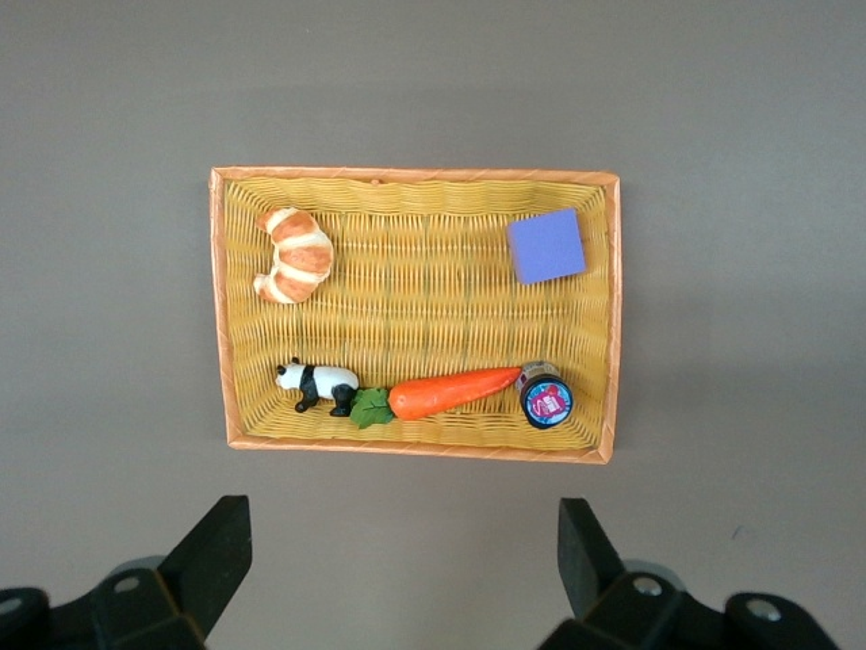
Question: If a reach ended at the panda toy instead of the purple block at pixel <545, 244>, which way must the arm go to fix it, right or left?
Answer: Right

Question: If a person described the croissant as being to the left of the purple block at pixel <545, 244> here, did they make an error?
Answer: No

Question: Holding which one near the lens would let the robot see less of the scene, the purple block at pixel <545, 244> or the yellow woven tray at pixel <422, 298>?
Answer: The yellow woven tray

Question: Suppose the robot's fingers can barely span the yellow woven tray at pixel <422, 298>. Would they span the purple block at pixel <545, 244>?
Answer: Yes

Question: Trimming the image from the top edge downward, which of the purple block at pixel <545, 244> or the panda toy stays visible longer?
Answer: The panda toy

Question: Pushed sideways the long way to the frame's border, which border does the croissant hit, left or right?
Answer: Right

